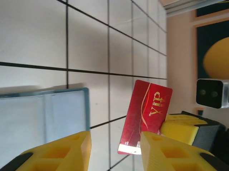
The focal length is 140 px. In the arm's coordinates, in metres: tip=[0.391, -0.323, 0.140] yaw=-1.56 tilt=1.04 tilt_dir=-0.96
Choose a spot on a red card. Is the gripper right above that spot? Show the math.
Red card: at (145, 117)
Going straight down, the gripper lands at: (30, 117)
Gap right in the image ≈ 0.074 m
Gap up in the image ≈ 0.001 m
Image right, in the arm's axes = (cos(yaw), sin(yaw)) = (cos(-1.56), sin(-1.56)) = (0.011, -1.000)
Image up, in the arm's axes = (-sin(yaw), cos(yaw)) = (1.000, 0.011)
Move = gap right * image right + gap up * image up = 0.074 * (0.011, -1.000) + 0.001 * (1.000, 0.011) = (0.002, -0.074) m
Target = tip + move = (0.391, -0.323) + (0.002, -0.074) = (0.393, -0.397) m
Length of the move = sqrt(0.002^2 + (-0.074)^2) = 0.074 m
Lined up (within 0.02 m)? 0.074 >= 0.02, so no
